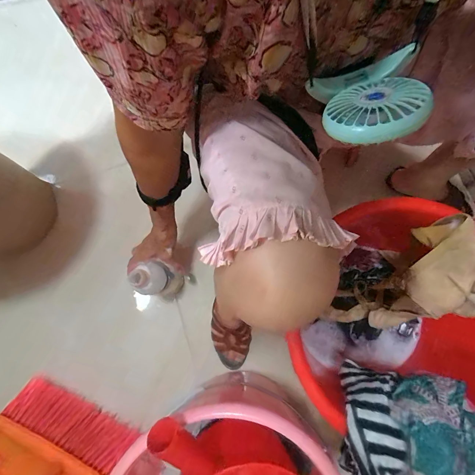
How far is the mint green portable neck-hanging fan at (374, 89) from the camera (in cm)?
22.6
